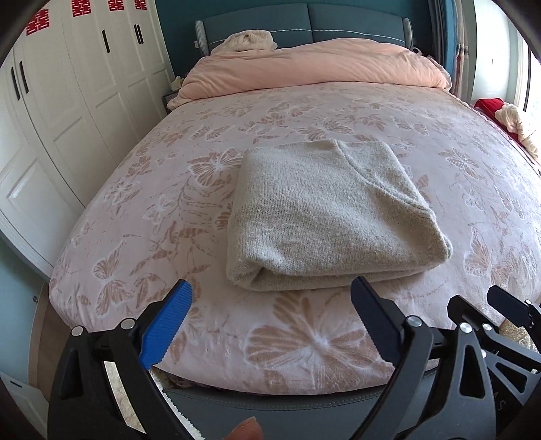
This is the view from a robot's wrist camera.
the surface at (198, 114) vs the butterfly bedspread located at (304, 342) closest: The butterfly bedspread located at (304, 342).
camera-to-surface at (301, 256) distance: 19.0 cm.
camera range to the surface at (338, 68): 79.3 cm.
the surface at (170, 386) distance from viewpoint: 17.8 cm.
